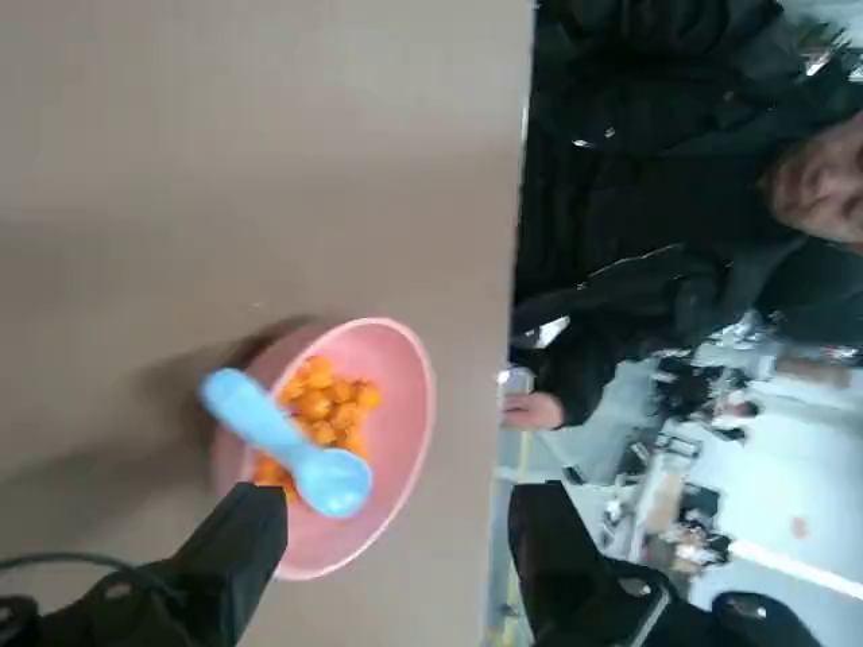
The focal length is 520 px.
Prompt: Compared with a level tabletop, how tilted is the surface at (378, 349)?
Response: 69°.

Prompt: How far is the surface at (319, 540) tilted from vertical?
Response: 20°.

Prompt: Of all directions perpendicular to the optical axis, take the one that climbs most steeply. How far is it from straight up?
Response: 31°.

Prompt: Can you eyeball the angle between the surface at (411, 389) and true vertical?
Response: 10°.

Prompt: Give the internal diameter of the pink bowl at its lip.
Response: 0.126 m.

